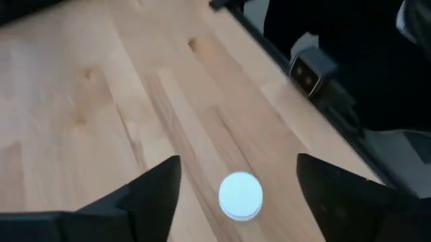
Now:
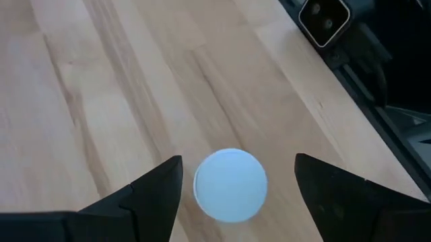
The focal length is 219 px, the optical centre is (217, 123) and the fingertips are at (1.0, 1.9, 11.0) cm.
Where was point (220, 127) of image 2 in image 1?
[237, 160]
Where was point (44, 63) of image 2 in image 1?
[117, 122]
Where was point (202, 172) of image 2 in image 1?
[222, 188]
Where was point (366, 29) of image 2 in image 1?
[335, 83]
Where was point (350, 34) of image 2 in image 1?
[325, 87]
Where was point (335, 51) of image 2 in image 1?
[320, 97]
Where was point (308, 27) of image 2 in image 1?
[298, 81]
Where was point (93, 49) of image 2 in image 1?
[147, 110]
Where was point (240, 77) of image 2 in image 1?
[249, 122]
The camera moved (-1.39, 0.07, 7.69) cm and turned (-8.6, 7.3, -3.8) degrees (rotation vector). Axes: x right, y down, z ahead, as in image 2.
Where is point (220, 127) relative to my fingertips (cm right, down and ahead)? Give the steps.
Same point in image 1: (237, 160)
Lens distortion: small
With the camera's turn undone = (237, 160) rotated by (8.6, -7.3, 3.8) degrees = (208, 127)
Parallax in x = 208 - 220 = -12 px
Pixels from centre = 208 - 217 = -9 px
Depth = (focal length * move right - pixels from centre * move ahead) / parallax = (219 * (-1.39) - (-9) * 7.69) / (-12) = (-304.41 - (-69.21)) / (-12) = -235.2 / (-12) = 19.6 cm
Right of the camera = (x - centre x) * depth / focal length = (220 - 217) * 19.6 / 219 = 0.3 cm
Down from the camera = (y - centre y) * depth / focal length = (127 - 123) * 19.6 / 219 = 0.4 cm
Offset = (right, down, depth) - fingertips = (0.3, 0.4, 19.6) - (1.0, 1.9, 11.0) = (-0.7, -1.5, 8.6) cm
Between the fingers? no
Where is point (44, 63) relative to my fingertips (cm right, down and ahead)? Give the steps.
Same point in image 1: (117, 122)
Lens distortion: small
With the camera's turn undone = (117, 122) rotated by (8.6, -7.3, 3.8) degrees = (81, 79)
Parallax in x = 81 - 44 = 37 px
Pixels from centre = 81 - 217 = -136 px
Depth = (focal length * move right - pixels from centre * move ahead) / parallax = (219 * (-1.39) - (-136) * 7.69) / 37 = (-304.41 - (-1045.84)) / 37 = 741.43 / 37 = 20.0 cm
Right of the camera ≈ -16.0 cm
Down from the camera ≈ -5.5 cm
Offset = (right, down, depth) - fingertips = (-16.0, -5.5, 20.0) - (1.0, 1.9, 11.0) = (-17.0, -7.4, 9.0) cm
Between the fingers? no
